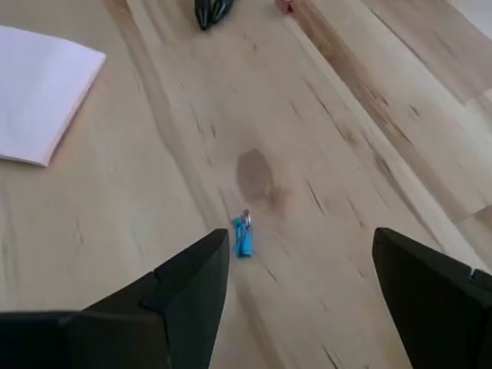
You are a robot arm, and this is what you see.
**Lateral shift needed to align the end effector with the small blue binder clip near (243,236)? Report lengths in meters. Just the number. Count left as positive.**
0.024

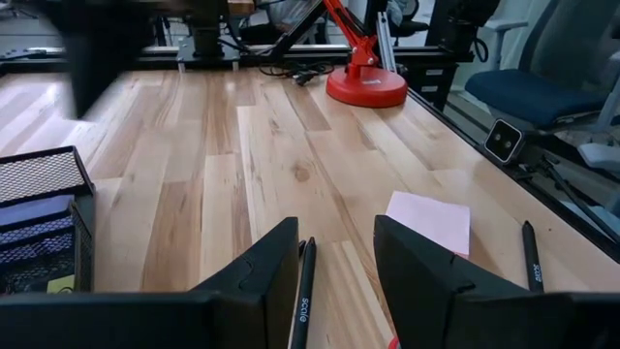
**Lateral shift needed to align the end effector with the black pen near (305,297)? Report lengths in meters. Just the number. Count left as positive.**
0.015

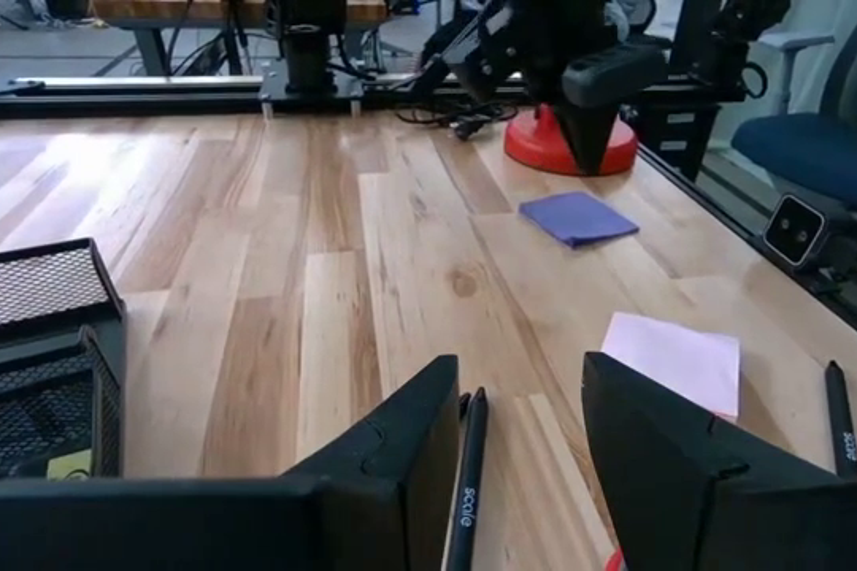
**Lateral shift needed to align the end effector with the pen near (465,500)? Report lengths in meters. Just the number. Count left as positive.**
0.017

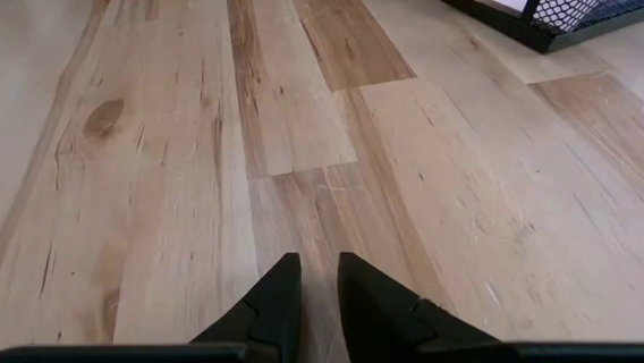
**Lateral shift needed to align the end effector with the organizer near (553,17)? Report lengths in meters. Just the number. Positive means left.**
-0.121

